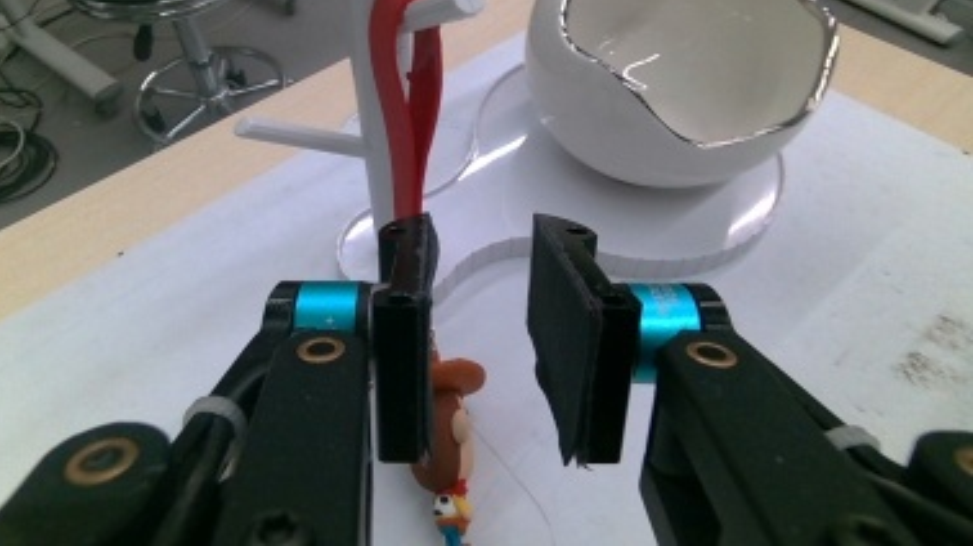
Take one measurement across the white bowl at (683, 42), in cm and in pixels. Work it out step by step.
True span ~ 13.3 cm
Edges: (526, 57), (832, 57)
Apparent span = 832 - 526 = 306 px
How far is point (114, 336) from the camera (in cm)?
25.2
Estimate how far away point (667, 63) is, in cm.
30.1
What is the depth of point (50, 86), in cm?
138.8
